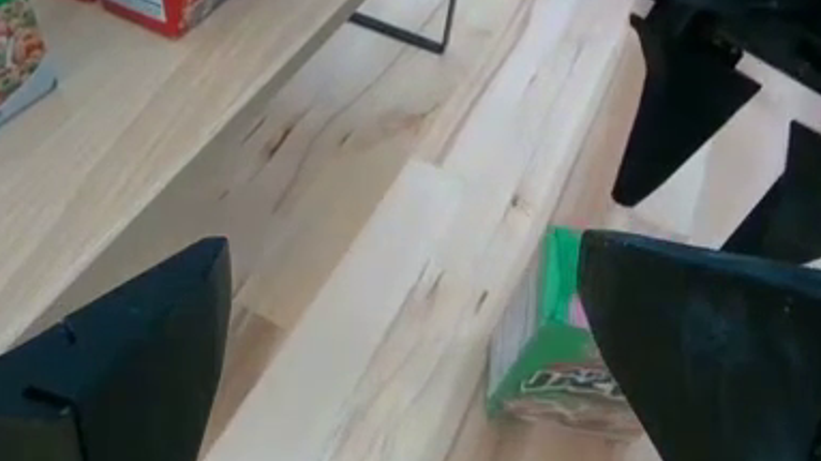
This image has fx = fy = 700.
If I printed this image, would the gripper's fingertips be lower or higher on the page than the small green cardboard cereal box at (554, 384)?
In the image, the gripper's fingertips appear higher than the small green cardboard cereal box at (554, 384).
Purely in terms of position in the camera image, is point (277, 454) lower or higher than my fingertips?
Point (277, 454) is lower in the camera image.
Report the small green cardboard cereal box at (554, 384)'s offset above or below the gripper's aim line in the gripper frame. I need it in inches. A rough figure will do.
Move 6 in down.
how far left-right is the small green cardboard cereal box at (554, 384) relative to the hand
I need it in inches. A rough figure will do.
Maybe 3 in right.
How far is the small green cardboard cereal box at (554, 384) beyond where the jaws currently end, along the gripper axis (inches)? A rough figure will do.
Approximately 6 in.
